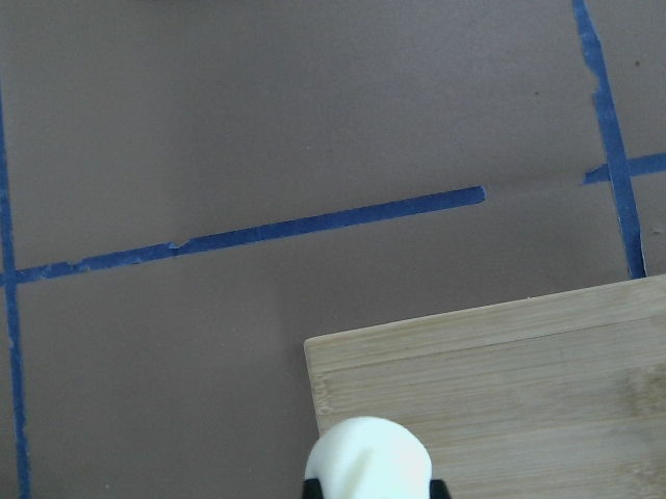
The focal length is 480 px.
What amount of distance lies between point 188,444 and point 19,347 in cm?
14.2

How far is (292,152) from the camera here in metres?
0.31

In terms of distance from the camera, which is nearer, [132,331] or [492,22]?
[492,22]

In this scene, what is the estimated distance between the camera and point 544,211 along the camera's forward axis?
27.4 cm

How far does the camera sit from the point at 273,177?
30.7 cm

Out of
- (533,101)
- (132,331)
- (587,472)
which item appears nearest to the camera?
(587,472)

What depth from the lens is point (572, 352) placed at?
0.25 m

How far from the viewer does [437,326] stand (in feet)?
0.86

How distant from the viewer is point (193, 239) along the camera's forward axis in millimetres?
315

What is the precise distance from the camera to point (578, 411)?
0.25 m

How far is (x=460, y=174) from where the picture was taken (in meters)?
0.28

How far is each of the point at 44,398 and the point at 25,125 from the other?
0.20 meters

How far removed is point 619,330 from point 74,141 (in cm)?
36.1

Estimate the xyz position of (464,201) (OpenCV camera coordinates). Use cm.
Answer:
(7.7, -2.8, 28.3)

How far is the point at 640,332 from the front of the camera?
0.24 metres

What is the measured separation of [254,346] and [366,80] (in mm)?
181

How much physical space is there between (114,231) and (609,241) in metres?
0.31

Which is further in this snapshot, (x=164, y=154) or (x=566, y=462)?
(x=164, y=154)

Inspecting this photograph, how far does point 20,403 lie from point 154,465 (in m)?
0.11

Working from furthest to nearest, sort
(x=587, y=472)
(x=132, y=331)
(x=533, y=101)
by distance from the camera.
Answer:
(x=132, y=331)
(x=533, y=101)
(x=587, y=472)

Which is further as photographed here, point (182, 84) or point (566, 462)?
point (182, 84)

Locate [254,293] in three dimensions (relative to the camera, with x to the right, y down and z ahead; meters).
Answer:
(-0.050, 0.029, 0.303)

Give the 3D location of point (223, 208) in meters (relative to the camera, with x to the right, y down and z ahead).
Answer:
(-0.072, -0.026, 0.312)
